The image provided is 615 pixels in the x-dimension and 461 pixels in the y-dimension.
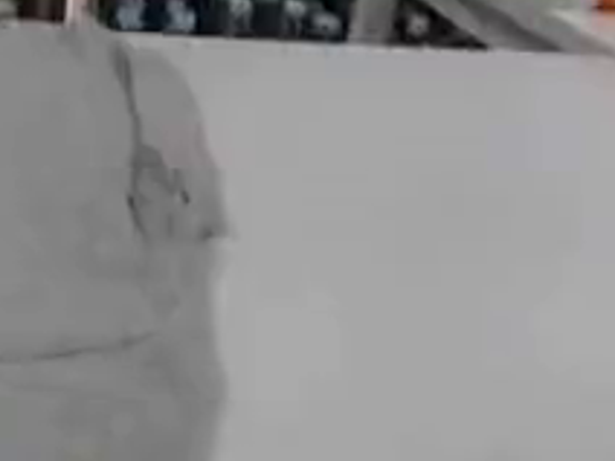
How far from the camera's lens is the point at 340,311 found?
383 millimetres

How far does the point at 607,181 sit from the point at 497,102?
0.340 feet

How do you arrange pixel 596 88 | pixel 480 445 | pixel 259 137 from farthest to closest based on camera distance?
pixel 596 88, pixel 259 137, pixel 480 445

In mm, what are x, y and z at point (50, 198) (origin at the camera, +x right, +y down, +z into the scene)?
(-113, -15, 416)

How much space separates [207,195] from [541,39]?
0.519 m

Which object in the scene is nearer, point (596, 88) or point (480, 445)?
point (480, 445)

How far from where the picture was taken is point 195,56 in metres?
0.618

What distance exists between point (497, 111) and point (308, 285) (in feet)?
0.872

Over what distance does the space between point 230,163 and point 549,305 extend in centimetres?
16.2

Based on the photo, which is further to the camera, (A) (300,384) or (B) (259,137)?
(B) (259,137)

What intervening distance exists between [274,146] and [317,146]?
2.4 cm

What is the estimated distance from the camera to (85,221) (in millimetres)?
404

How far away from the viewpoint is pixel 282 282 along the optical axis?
0.395 meters

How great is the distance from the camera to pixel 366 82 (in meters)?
0.626

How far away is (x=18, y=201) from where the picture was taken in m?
0.408

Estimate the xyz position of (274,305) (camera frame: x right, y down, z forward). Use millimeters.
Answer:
(-14, 29, 378)

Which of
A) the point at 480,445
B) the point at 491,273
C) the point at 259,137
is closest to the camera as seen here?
the point at 480,445

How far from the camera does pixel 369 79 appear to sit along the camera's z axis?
2.075ft

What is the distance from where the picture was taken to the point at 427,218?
1.551 feet

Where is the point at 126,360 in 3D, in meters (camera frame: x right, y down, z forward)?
(-0.062, 0.045, 0.327)

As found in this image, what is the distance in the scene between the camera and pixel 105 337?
1.095 feet

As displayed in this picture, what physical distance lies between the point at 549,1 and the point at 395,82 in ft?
1.037
